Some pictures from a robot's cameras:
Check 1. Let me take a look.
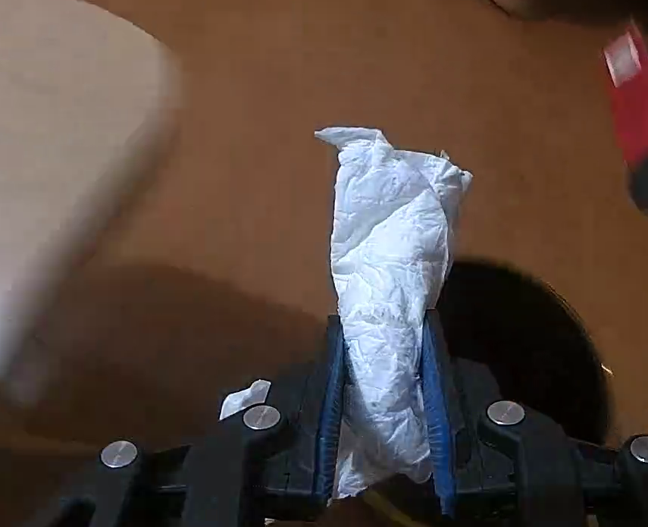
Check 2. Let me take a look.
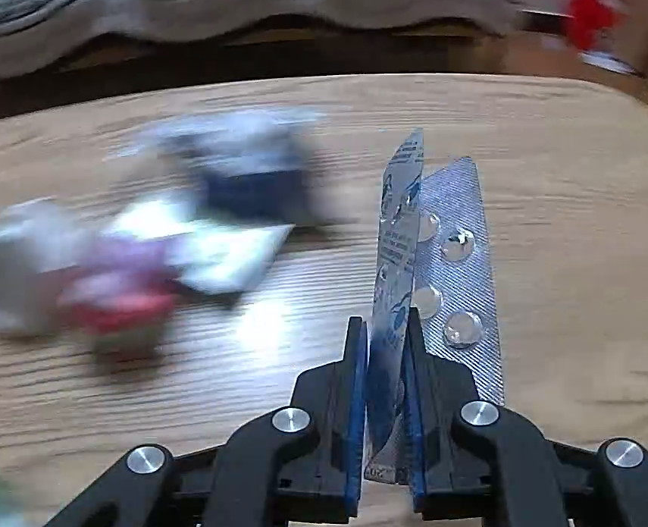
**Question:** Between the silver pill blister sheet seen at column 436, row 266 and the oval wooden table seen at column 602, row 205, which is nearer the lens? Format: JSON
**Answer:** {"answer": "silver pill blister sheet"}

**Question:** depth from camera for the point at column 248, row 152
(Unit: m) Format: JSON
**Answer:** {"answer_m": 0.286}

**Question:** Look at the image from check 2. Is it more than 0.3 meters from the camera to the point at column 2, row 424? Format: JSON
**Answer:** {"answer": false}

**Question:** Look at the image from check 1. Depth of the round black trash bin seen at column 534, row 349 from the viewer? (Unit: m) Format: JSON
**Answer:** {"answer_m": 0.421}

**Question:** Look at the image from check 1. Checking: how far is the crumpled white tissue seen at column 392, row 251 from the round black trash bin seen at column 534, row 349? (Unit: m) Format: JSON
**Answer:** {"answer_m": 0.359}

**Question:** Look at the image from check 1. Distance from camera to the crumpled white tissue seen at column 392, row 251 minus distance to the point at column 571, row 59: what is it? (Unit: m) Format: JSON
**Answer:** {"answer_m": -1.096}

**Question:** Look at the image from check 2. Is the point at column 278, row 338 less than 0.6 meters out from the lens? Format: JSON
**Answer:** {"answer": true}

